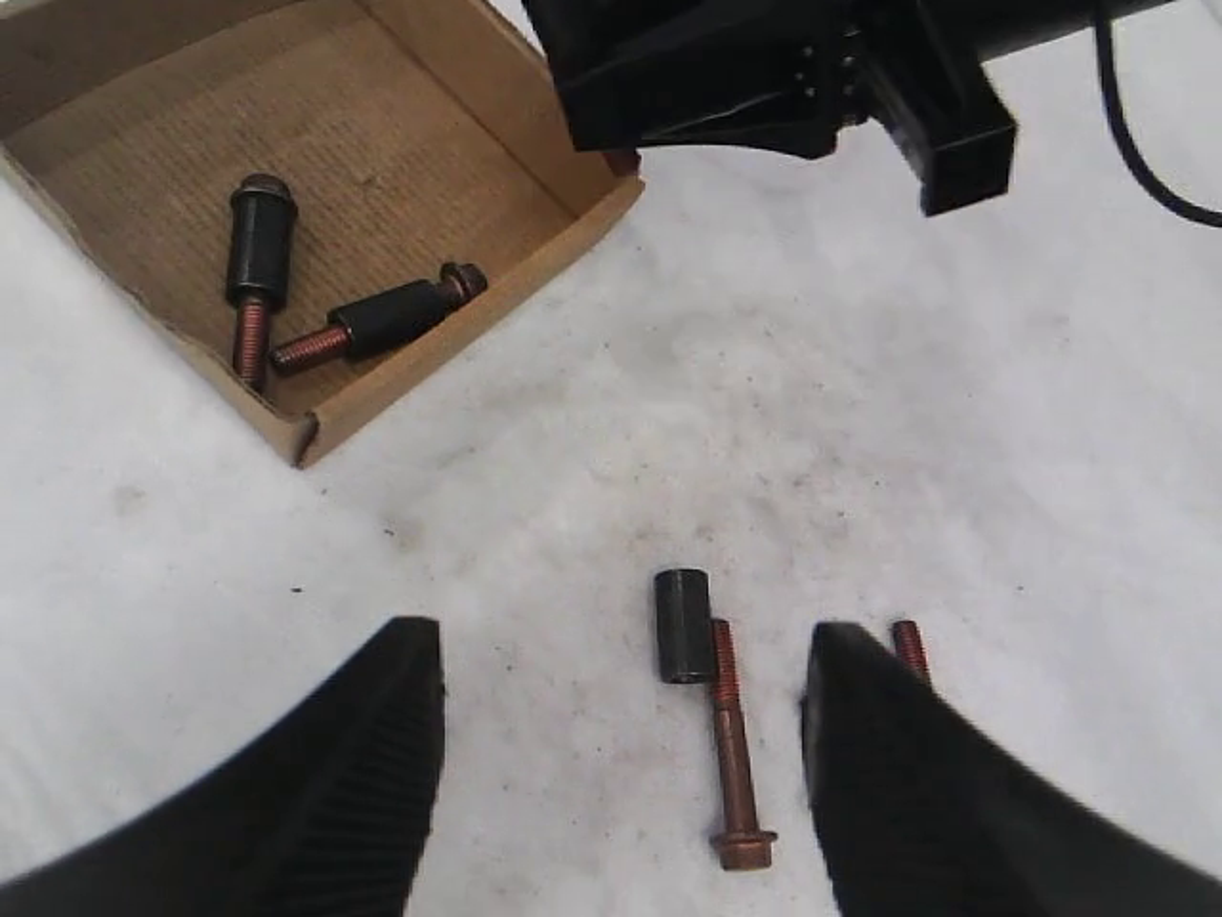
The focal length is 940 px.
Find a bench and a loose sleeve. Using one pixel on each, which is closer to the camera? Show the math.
Bench: at (993, 421), depth ≈ 40.3 cm
Loose sleeve: at (682, 625), depth ≈ 29.5 cm
Compare the depths: 29.5 < 40.3
Answer: loose sleeve
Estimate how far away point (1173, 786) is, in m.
0.35
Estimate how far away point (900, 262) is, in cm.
42.3
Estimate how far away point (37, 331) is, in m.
0.28
